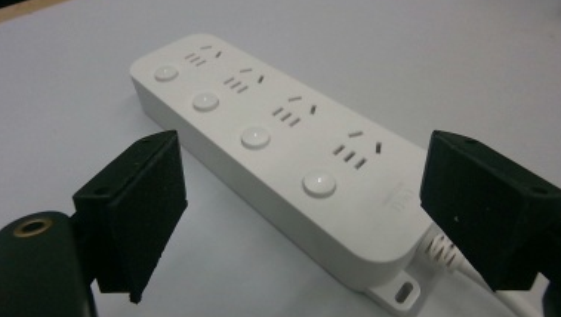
[request] From the viewpoint of this shot, is the power strip seen at (279, 142) under 30 cm away? Reply YES or NO.
[reply] YES.
[request] Guess how far the point at (304, 139) is from the lens. Roughly is fine.
[reply] 16 cm.
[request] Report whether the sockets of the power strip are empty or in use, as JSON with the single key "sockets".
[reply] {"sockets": "empty"}
[request] Can you tell how far the point at (113, 97) is from the camera? Roughly is fine.
[reply] 24 cm.
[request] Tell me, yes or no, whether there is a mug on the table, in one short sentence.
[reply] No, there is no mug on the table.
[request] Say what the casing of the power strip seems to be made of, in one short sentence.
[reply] The casing seems to be made of plastic.
